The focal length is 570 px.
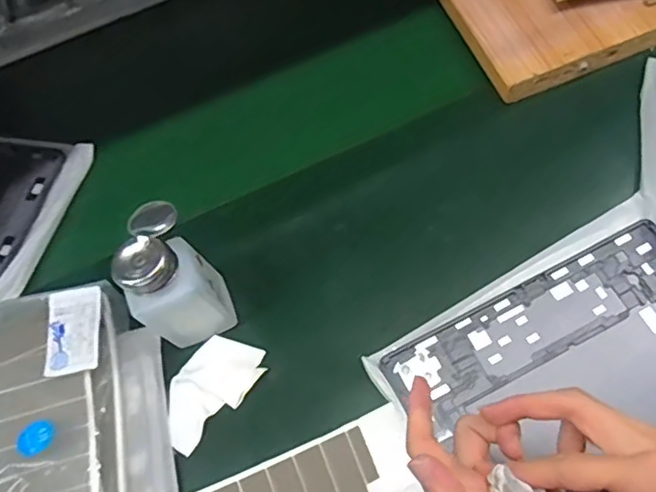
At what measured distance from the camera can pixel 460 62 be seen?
1.900 ft

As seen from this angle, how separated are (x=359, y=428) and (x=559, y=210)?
257 mm

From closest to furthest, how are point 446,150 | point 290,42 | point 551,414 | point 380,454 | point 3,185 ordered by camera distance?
point 551,414 < point 380,454 < point 446,150 < point 3,185 < point 290,42

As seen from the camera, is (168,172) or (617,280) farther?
(168,172)

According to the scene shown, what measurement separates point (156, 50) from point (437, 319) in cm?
48.9

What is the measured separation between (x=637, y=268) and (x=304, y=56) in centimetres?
50.3

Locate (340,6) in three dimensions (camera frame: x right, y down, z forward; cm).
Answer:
(2.1, -29.8, 74.4)

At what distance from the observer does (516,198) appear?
1.637ft

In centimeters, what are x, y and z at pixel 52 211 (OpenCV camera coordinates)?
(-25.0, -3.0, 58.5)

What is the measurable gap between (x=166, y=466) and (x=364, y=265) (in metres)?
0.220

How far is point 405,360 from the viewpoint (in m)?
0.443

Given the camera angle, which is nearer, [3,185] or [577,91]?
[577,91]

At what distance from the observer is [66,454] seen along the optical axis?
1.454 ft

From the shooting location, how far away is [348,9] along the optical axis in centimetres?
74.6

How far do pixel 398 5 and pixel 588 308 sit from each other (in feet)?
1.589

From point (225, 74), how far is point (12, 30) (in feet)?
0.723

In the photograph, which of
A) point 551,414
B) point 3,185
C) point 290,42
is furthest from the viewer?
point 290,42

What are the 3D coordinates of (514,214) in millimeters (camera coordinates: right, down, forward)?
(168, -28, 494)

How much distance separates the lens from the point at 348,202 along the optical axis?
50.7cm

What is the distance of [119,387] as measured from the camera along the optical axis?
1.544 ft

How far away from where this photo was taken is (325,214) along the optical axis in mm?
510

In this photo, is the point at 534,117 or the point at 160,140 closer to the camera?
the point at 534,117

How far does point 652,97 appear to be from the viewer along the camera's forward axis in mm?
486
